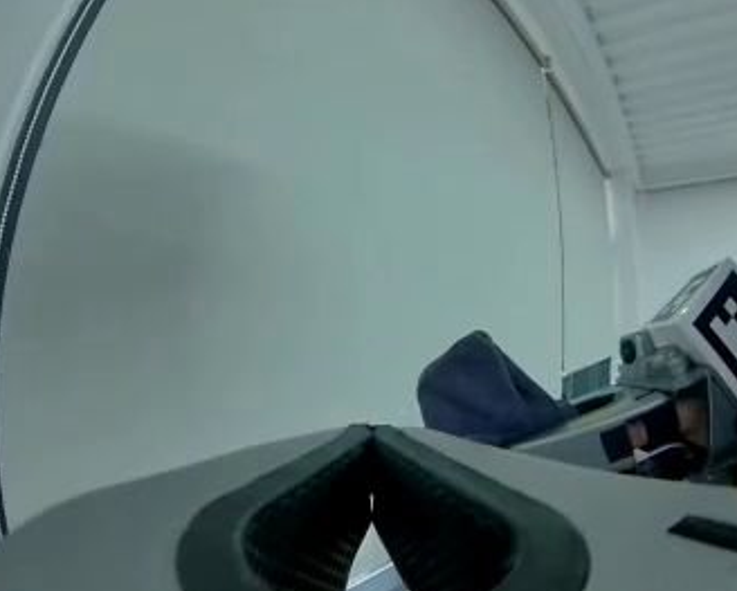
how far away is the cloth @ 484,389 from the camera in this shot
Round it. Write numbers in words. Answer: twenty-two centimetres
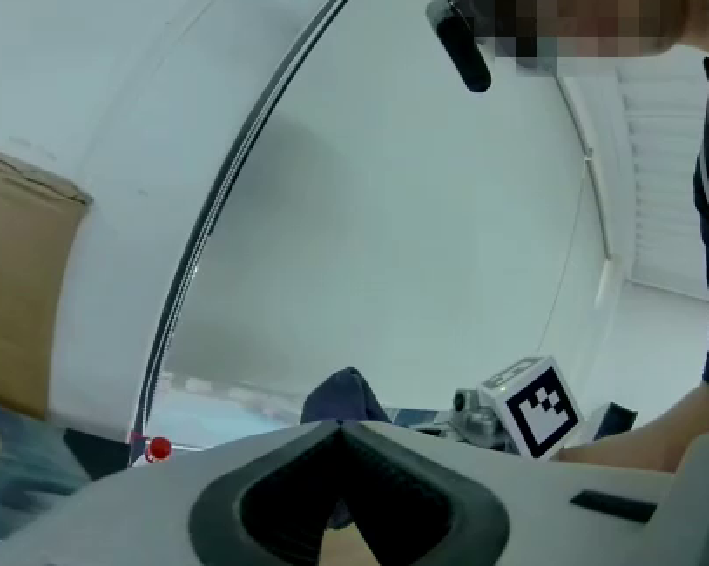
how far away is the spot at pixel 150,253 from the camera in this shot
Round it. Write numbers in words. Answer: nineteen centimetres
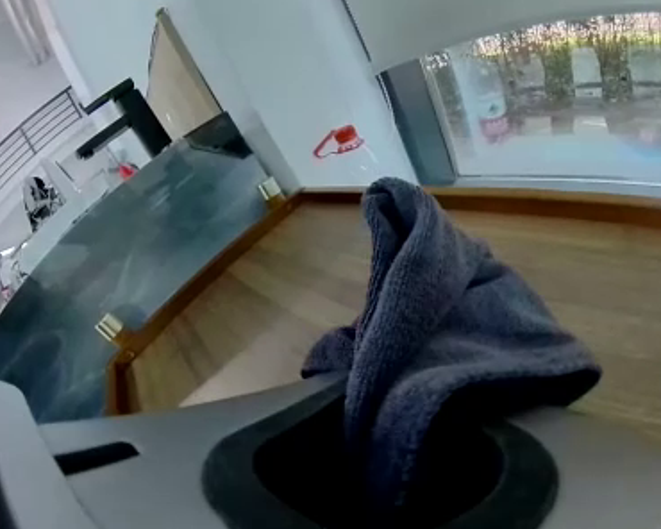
how far away is the cloth @ 440,333 from the camera in this shot
Round it. Write numbers in words. Answer: nine centimetres
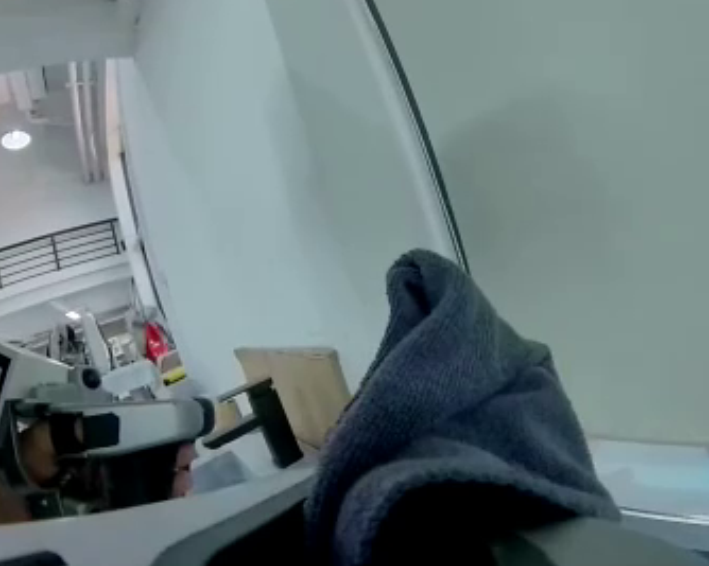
how far away is the spot at pixel 646,352 from the camera in this shot
Round it. Write numbers in words. Answer: thirty-two centimetres
